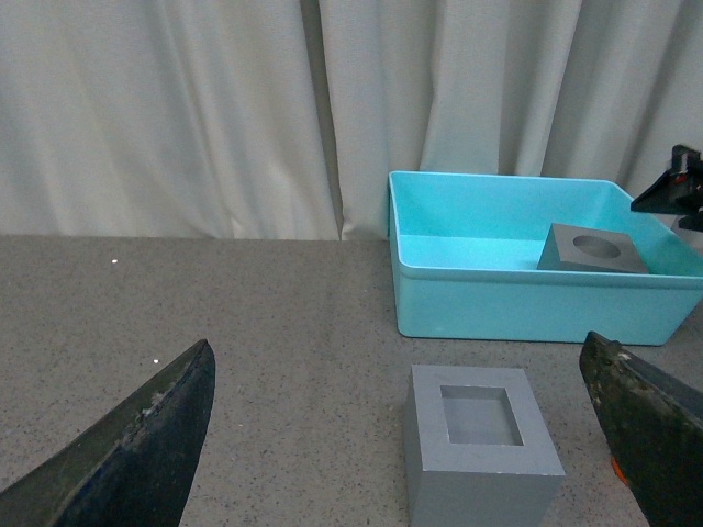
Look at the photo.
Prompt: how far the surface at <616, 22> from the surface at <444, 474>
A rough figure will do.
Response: About 55 centimeters.

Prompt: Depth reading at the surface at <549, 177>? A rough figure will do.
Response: About 64 centimeters.

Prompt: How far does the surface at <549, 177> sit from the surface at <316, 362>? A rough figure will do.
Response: About 44 centimeters.

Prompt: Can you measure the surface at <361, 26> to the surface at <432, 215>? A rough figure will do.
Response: About 27 centimeters.

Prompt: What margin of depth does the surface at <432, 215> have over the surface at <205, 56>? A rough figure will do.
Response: About 13 centimeters.

